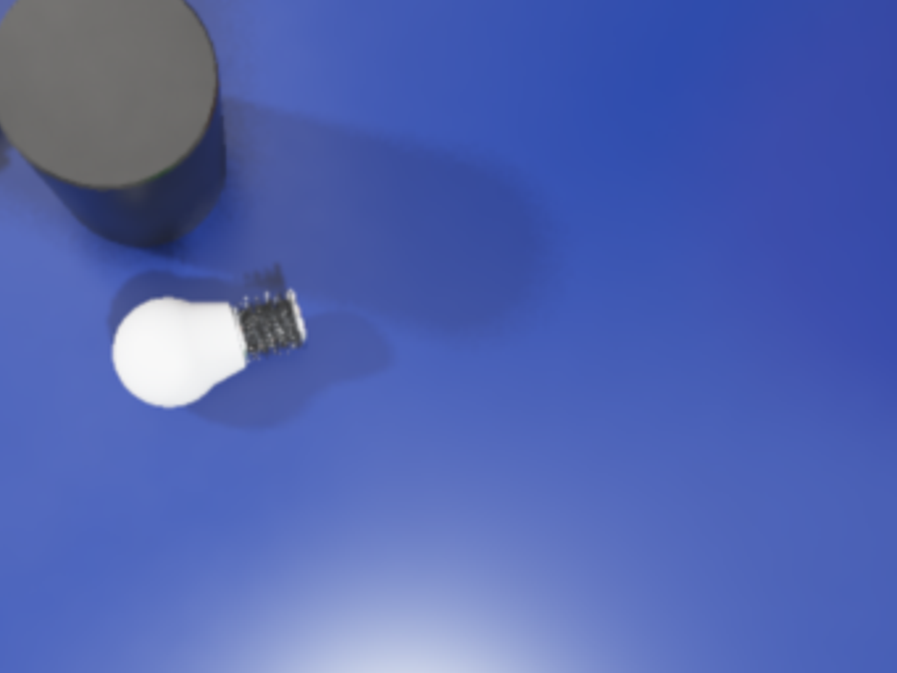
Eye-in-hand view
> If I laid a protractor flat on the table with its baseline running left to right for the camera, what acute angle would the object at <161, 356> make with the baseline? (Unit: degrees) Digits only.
15
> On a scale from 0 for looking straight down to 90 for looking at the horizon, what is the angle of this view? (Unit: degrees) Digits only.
12
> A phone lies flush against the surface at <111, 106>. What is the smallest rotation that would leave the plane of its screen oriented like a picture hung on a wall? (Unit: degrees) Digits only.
90
